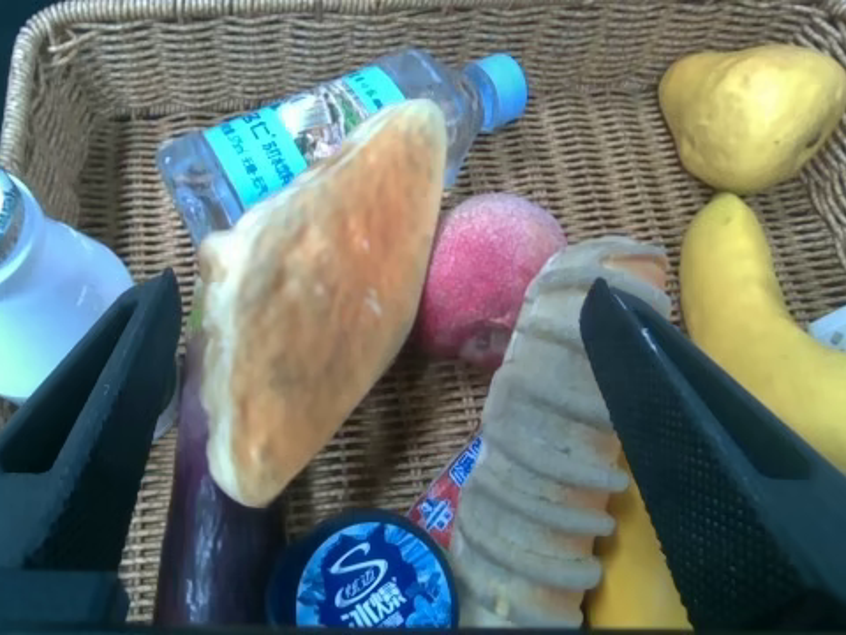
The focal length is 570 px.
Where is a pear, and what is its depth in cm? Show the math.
Pixel: (748, 106)
Edge pixels: (749, 48), (765, 189)
Apparent size = √((765 - 749)² + (189 - 48)²) = 142 px
True size ≈ 6.6 cm
Depth = focal length · true size / apparent size = 570 · 6.6 / 142 = 26.5 cm
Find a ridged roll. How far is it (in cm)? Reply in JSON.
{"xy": [552, 424], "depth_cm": 17.1}
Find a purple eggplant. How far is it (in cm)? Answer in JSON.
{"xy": [210, 565], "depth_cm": 18.9}
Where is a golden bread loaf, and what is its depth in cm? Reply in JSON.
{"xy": [305, 302], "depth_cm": 18.7}
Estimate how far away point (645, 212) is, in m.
0.30
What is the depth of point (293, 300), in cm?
18.5
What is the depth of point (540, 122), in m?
0.32
